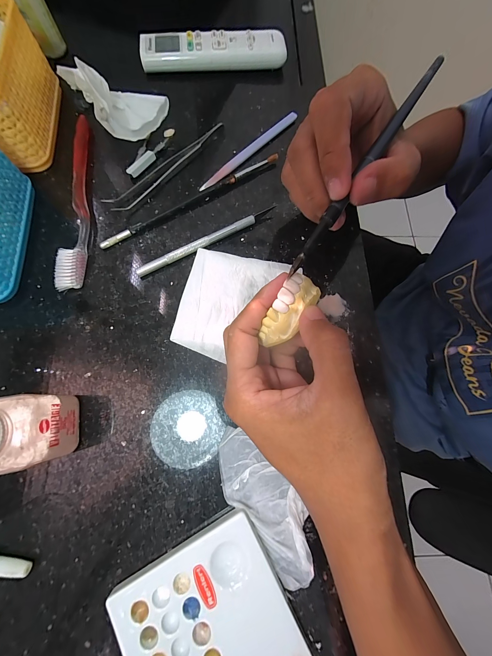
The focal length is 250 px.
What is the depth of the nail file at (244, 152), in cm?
25.3
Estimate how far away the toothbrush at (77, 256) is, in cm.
23.0
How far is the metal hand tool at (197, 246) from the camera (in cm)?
22.3
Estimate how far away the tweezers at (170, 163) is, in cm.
24.2
